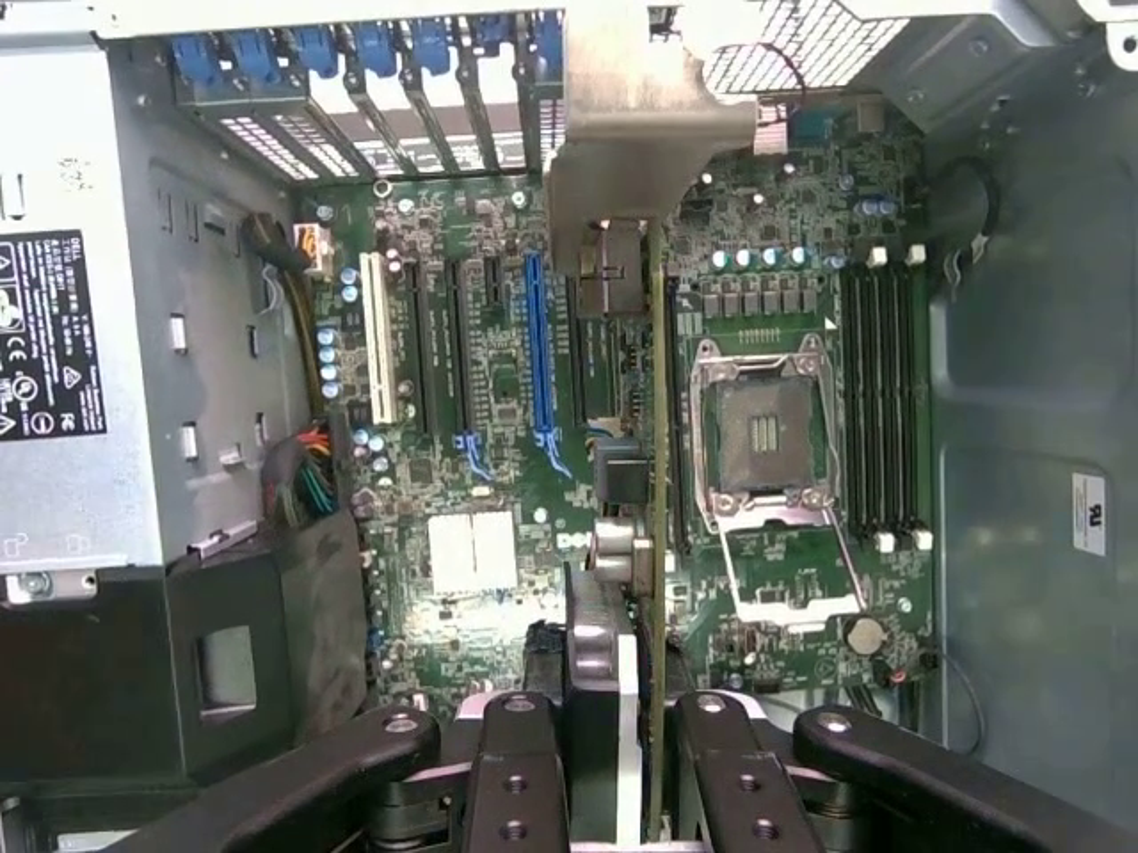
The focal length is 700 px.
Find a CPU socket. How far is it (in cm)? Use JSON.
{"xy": [765, 409], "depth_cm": 36.9}
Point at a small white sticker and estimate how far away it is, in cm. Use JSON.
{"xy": [1089, 489], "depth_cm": 26.2}
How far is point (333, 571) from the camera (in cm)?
31.0
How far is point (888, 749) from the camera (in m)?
0.092
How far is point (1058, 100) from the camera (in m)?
0.256
